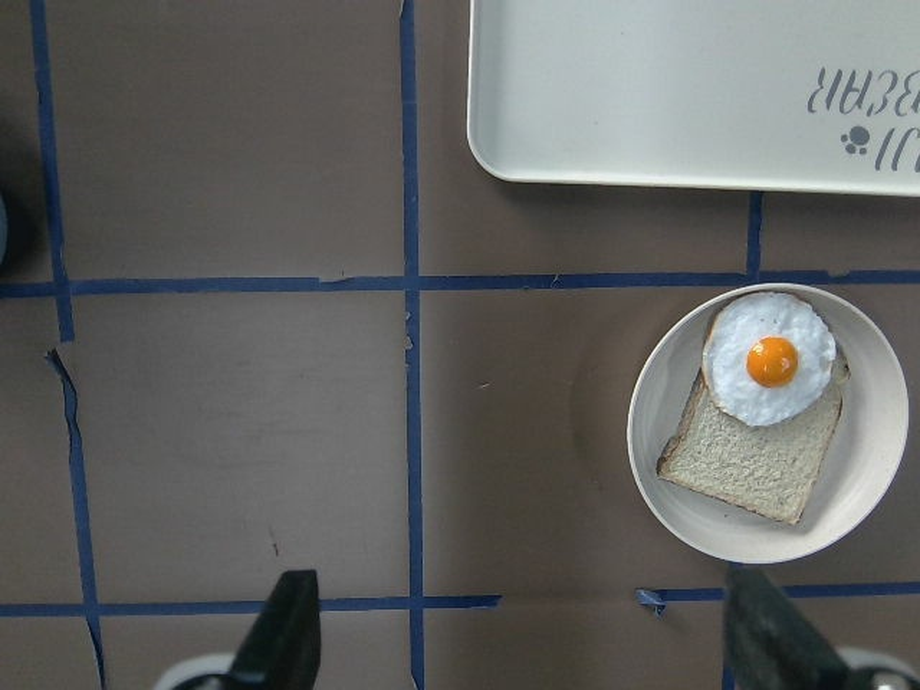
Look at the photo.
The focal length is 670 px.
Which half of the photo should I crop off to remove the plate at pixel (860, 463), right or left?
Options: left | right
Answer:
right
The plate at pixel (860, 463) would end up on which side, right or left, if the picture were turned through 360°?
Options: right | left
Answer:
right
To find the orange yolk in a copy of this photo rotated 180 degrees, should you look on the right or left?
Options: left | right
Answer:
left
